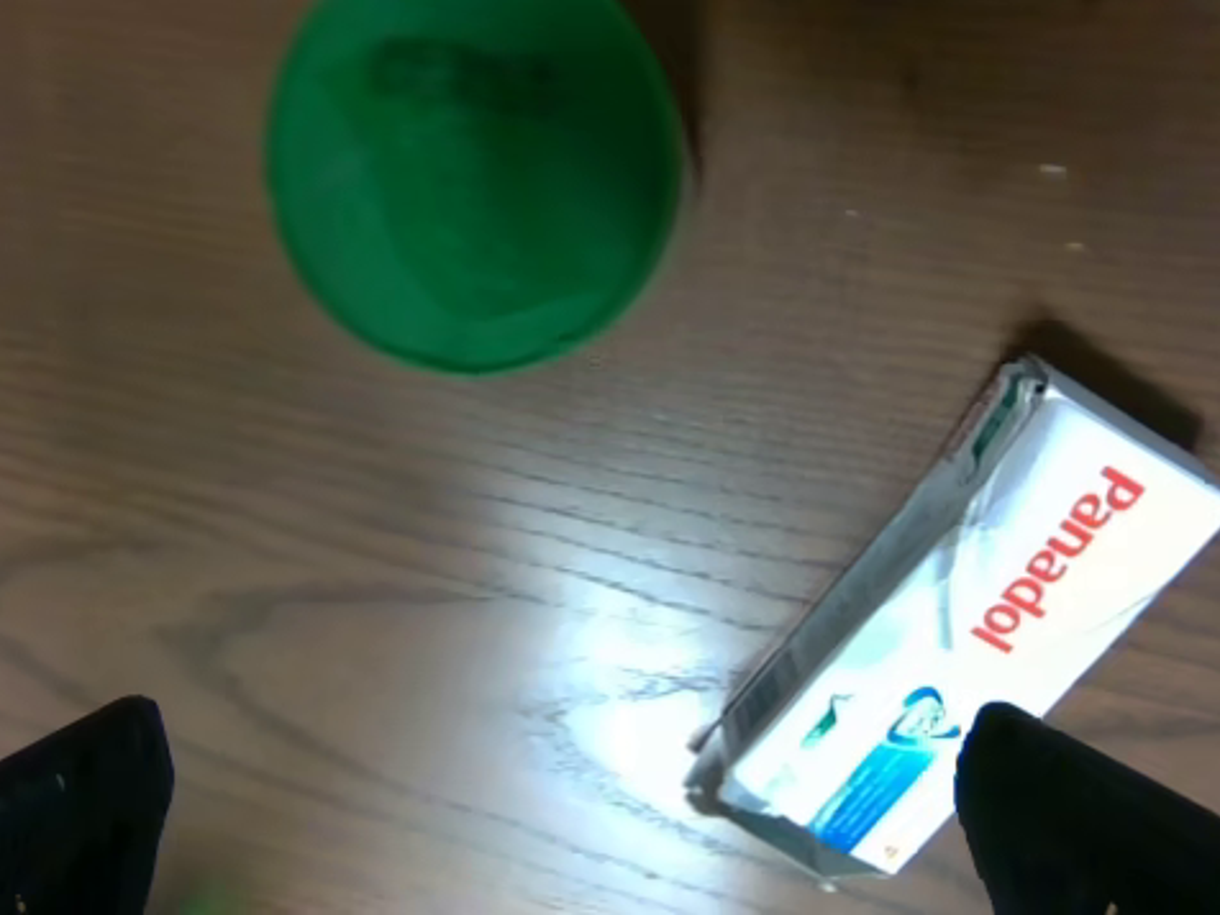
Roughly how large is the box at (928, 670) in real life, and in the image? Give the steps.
Physical size: about 13.0 cm
Endpoints: (781, 849), (1135, 421)
Apparent size = sqrt((1135 - 781)^2 + (849 - 421)^2) = 555 px
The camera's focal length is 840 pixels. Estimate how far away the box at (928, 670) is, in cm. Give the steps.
Depth = focal length * physical size / apparent size = 840 * 13.0 / 555 = 19.7 cm
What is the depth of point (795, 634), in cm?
22.1
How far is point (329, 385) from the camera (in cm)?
22.9
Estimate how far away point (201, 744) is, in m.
0.27
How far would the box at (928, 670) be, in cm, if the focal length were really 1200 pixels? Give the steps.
Depth = focal length * physical size / apparent size = 1200 * 13.0 / 555 = 28.1 cm
